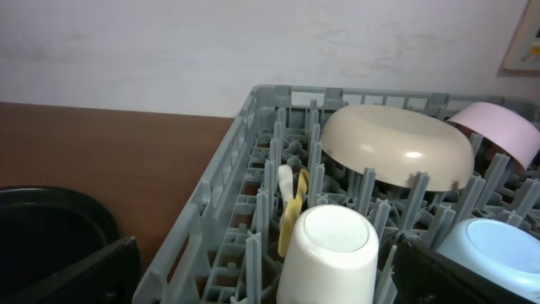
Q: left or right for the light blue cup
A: right
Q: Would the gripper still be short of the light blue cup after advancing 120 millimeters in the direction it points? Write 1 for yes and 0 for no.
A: 0
